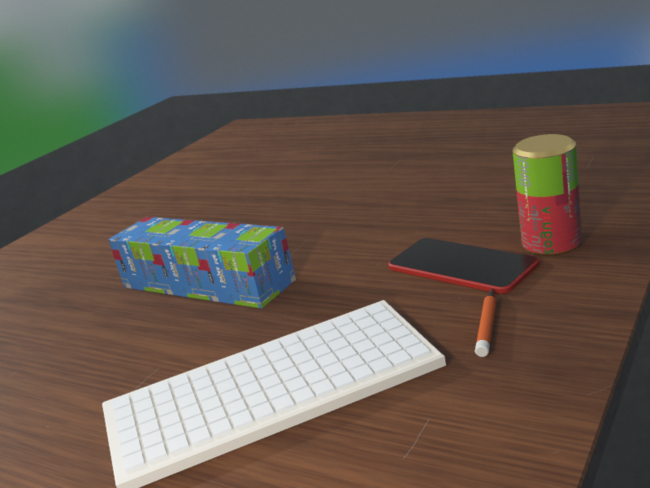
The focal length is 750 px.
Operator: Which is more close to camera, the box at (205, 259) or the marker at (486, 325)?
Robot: the marker
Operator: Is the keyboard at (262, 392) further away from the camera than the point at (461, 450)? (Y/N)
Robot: Y
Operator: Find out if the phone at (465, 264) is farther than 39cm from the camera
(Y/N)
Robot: Y
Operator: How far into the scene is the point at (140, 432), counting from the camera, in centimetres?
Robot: about 65.6cm
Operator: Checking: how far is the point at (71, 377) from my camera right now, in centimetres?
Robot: about 80.0cm
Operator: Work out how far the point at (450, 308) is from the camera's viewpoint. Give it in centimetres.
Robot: about 77.7cm
